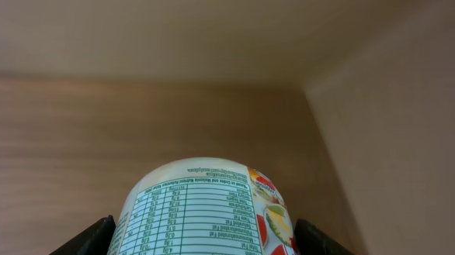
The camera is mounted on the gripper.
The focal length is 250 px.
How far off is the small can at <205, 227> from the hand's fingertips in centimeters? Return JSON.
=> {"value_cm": 2.8}
